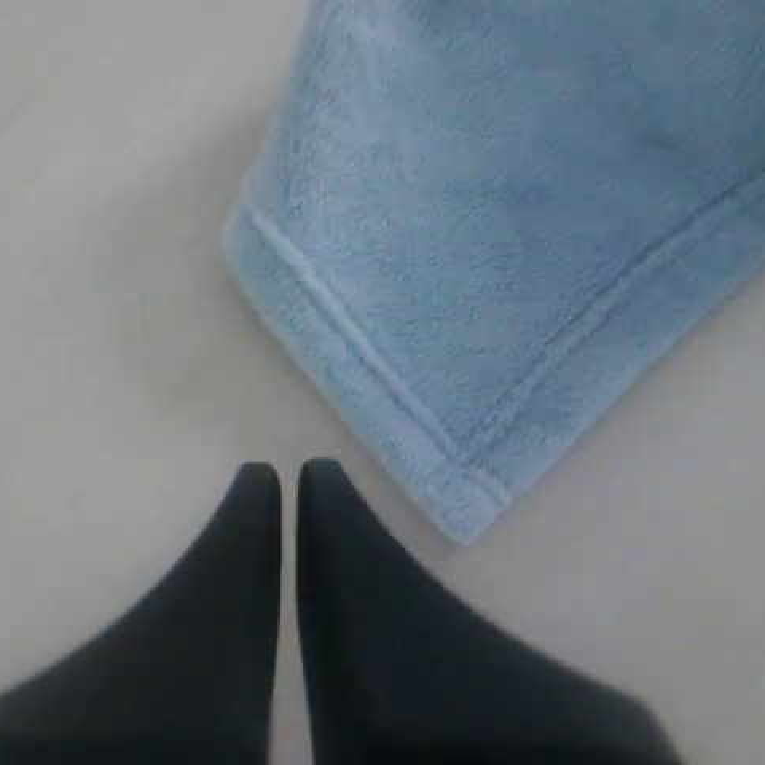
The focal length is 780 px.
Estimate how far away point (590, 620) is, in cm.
21.8
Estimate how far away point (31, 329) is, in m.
0.246
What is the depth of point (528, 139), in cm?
24.0
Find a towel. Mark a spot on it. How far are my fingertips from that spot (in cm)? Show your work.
Where the fingertips would meet: at (298, 556), depth ~ 12.0 cm
Towel: at (504, 195), depth ~ 24.1 cm
Forward = object depth - fingertip depth = 24.1 - 12.0 = 12.1 cm
Right of the fingertips ~ 6.5 cm
Down from the fingertips ~ -7.8 cm
Straight-line distance = sqrt(forward**2 + right**2 + down**2) = sqrt(12.1**2 + 6.5**2 + (-7.8)**2) = 15.8 cm
